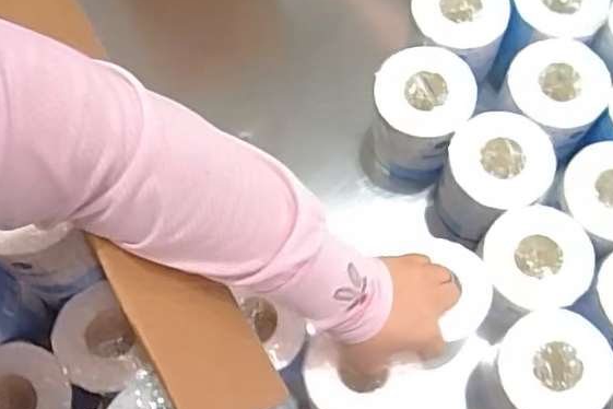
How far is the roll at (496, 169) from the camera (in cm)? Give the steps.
Edge pixels: (479, 113), (479, 241)
True span ≈ 13.2 cm
Apparent span = 241 - 113 = 128 px
Focal length ≈ 610 px
Depth = focal length * true span / apparent span = 610 * 13.2 / 128 = 62.9 cm
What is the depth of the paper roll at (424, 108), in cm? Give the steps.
Edge pixels: (424, 46), (424, 186)
True span ≈ 15.2 cm
Apparent span = 186 - 46 = 140 px
Depth = focal length * true span / apparent span = 610 * 15.2 / 140 = 66.2 cm
